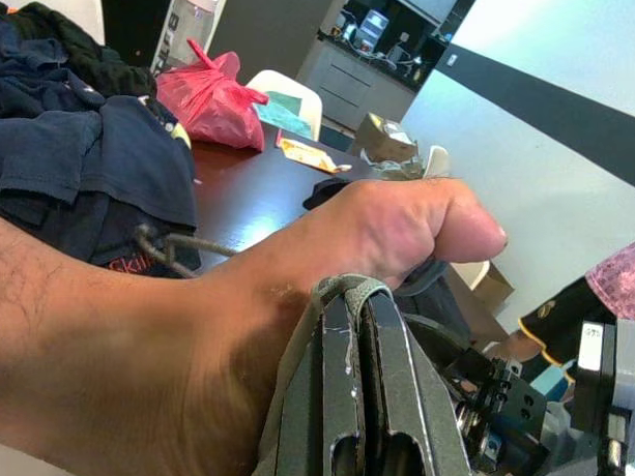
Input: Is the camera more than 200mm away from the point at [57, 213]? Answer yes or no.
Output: Yes
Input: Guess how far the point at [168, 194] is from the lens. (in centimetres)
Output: 39.0cm
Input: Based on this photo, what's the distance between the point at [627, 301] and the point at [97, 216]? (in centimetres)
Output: 105.8cm
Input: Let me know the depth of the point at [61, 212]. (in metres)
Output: 0.320m
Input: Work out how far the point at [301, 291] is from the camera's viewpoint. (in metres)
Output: 0.142m
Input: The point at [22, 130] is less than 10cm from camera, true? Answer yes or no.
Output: No
